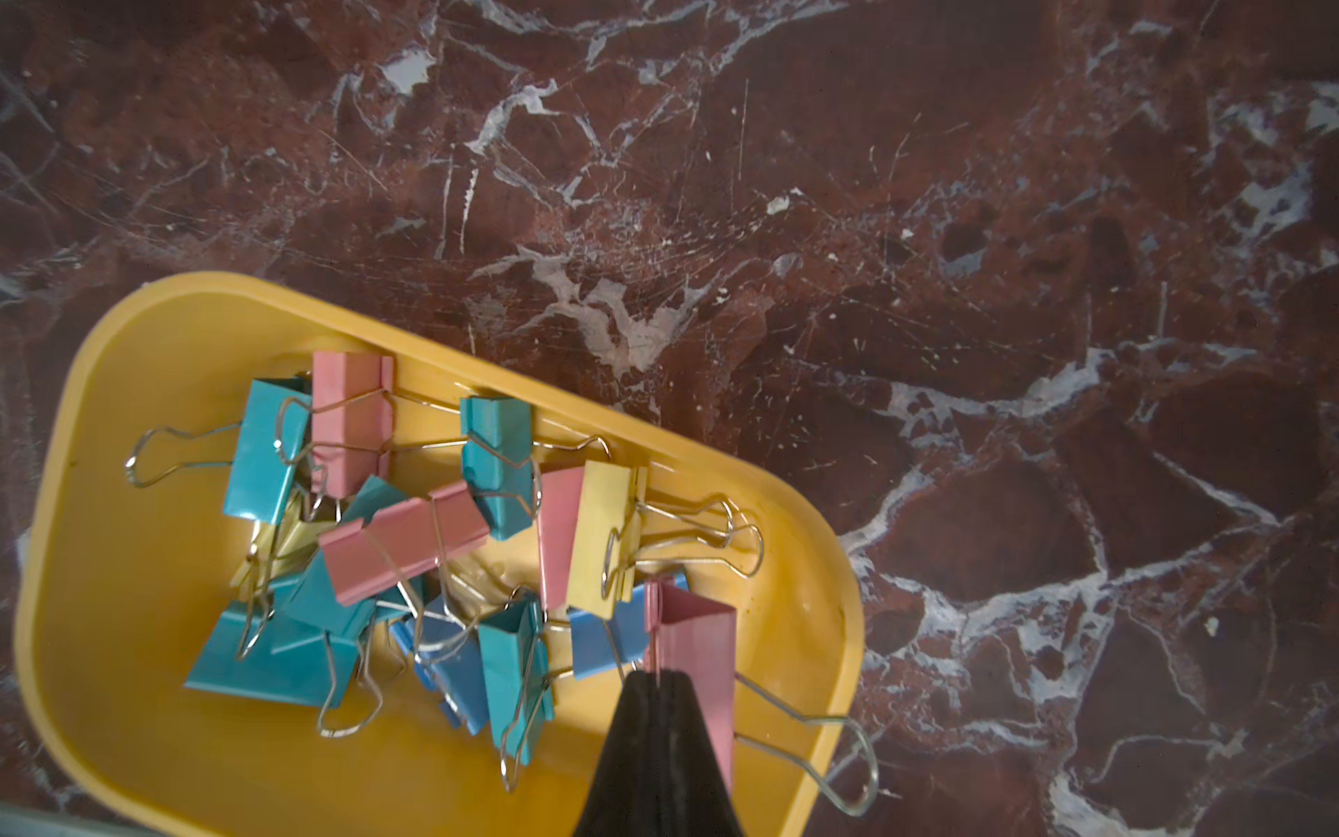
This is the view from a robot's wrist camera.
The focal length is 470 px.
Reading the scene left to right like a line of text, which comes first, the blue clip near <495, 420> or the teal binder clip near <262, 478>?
the teal binder clip

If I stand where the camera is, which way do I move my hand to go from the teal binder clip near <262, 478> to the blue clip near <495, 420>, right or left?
right

